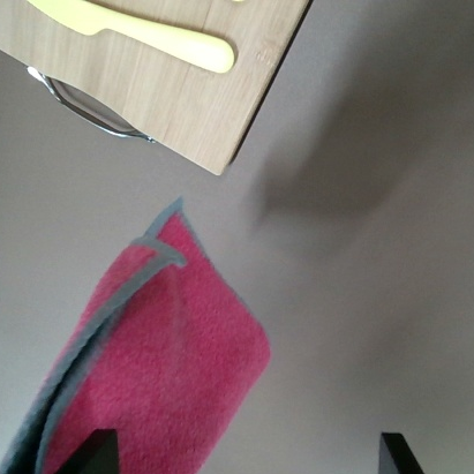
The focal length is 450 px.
Lateral shift needed to align the end effector with the wooden board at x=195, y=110?
From here, 5 centimeters to the left.
In the wrist camera, up or down from the end effector centerline, how far is the wooden board?
Nudge it 17 centimeters up.
What forward advance puts the fingertips level with the wooden board?
Still 20 centimeters.
